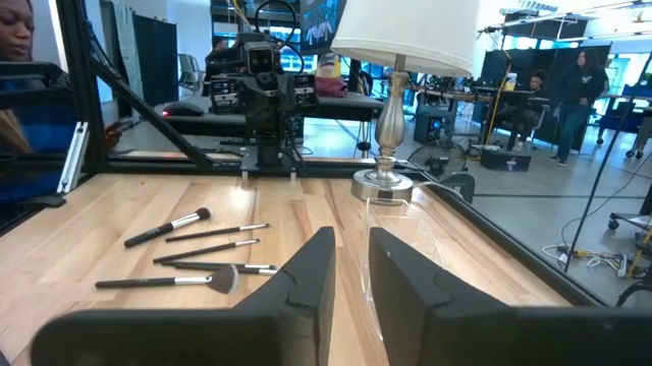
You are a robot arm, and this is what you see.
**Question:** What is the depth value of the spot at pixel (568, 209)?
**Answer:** It's 292.6 centimetres away.

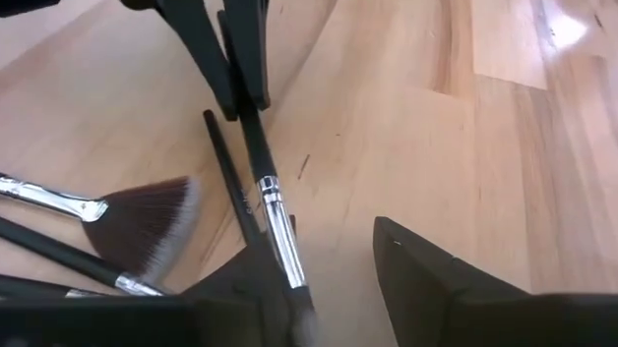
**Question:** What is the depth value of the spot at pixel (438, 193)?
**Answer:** It's 13.3 centimetres away.

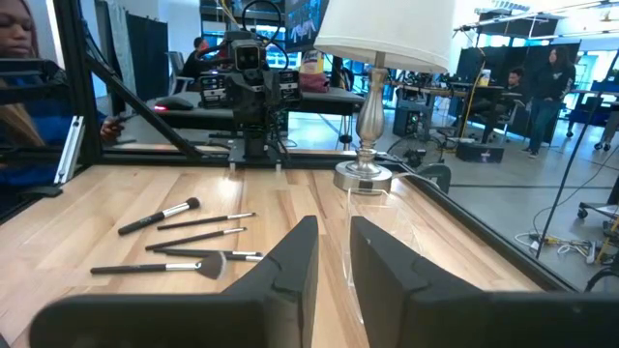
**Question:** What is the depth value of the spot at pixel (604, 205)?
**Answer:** It's 263.1 centimetres away.

